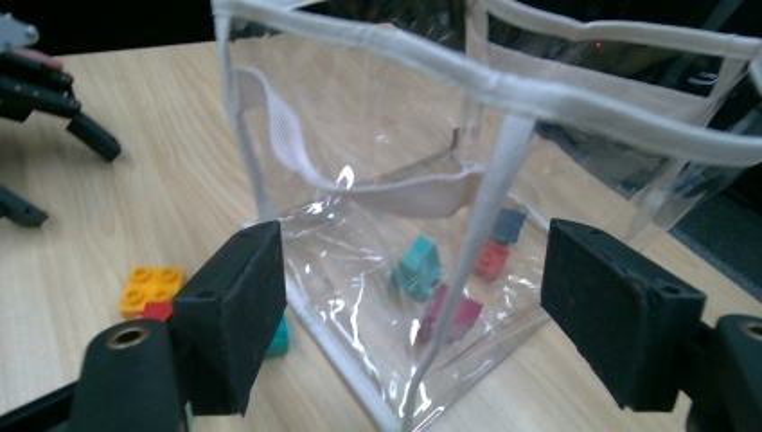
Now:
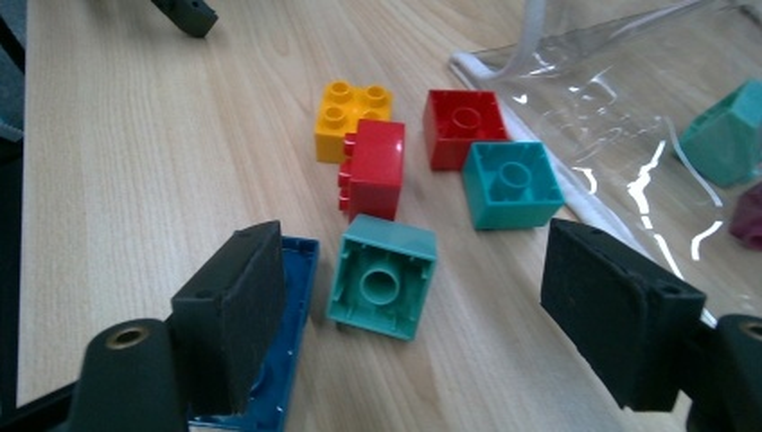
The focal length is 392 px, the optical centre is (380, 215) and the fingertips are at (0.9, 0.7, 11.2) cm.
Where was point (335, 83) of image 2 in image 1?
[137, 269]
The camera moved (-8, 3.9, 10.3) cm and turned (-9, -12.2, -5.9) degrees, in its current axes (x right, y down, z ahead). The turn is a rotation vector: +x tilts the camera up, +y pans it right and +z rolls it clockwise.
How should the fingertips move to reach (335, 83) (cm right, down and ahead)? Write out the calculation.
Match in image 1: (137, 269)
Lens distortion: small
With the camera's turn undone = (137, 269) rotated by (9, 12.2, 5.9) degrees = (240, 186)
Parallax in y = 186 - 83 = 103 px
Pixels from centre = 186 - 215 = -29 px
Depth = (focal length * move down - pixels from centre * move ahead) / parallax = (392 * 3.9 - (-29) * 10.3) / 103 = (1528.8 - (-298.7)) / 103 = 1827.5 / 103 = 17.7 cm
Right of the camera = (x - centre x) * depth / focal length = (335 - 380) * 17.7 / 392 = -2.0 cm
Down from the camera = (y - centre y) * depth / focal length = (83 - 215) * 17.7 / 392 = -6.0 cm
From the fingertips = (right, down, depth) - fingertips = (-2.0, -6.0, 17.7) - (0.9, 0.7, 11.2) = (-2.9, -6.7, 6.5) cm
Between the fingers? no
